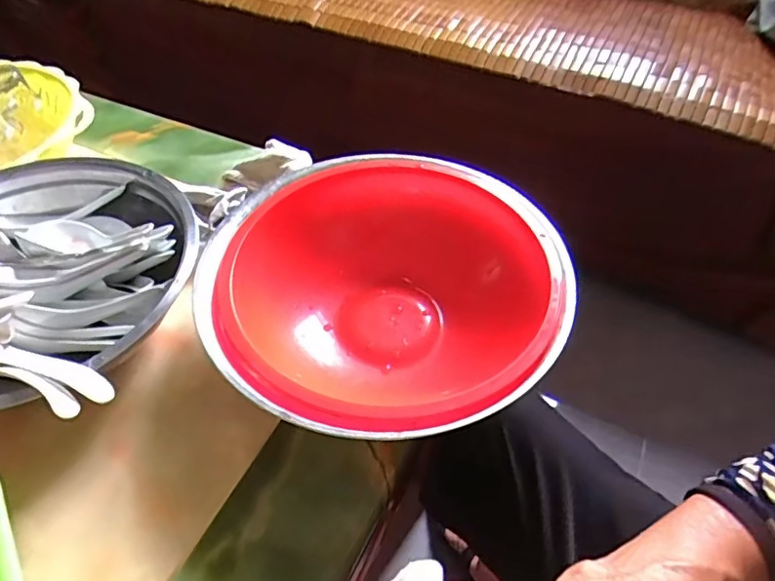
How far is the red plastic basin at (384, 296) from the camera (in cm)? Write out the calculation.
Opposite edges: (192, 296), (577, 296)
True span: about 30.9 cm
Apparent span = 577 - 192 = 385 px
Focal length: about 550 px
Distance = focal length * true span / apparent span = 550 * 30.9 / 385 = 44.1 cm
